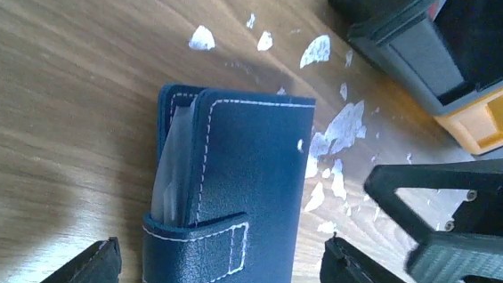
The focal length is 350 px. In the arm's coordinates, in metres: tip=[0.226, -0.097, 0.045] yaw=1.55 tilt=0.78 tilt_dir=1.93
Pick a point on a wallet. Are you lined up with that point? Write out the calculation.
Wallet: at (223, 264)
Spot straight below the gripper: (192, 245)
Gap right in the picture ≈ 0.013 m
Gap up in the picture ≈ -0.012 m
Picture right, in the arm's axes = (cos(yaw), sin(yaw)) = (cos(1.55), sin(1.55)) = (0.021, 1.000)
Picture up, in the arm's axes = (-sin(yaw), cos(yaw)) = (-1.000, 0.021)
Move = gap right × picture right + gap up × picture up = 0.013 × (0.021, 1.000) + (-0.012) × (-1.000, 0.021) = (0.012, 0.013) m
Target = tip + move = (0.226, -0.097) + (0.012, 0.013) = (0.238, -0.084) m
Distance to move = √(0.012² + 0.013²) = 0.018 m
Lined up (within 0.02 m)? 0.018 < 0.02, so yes
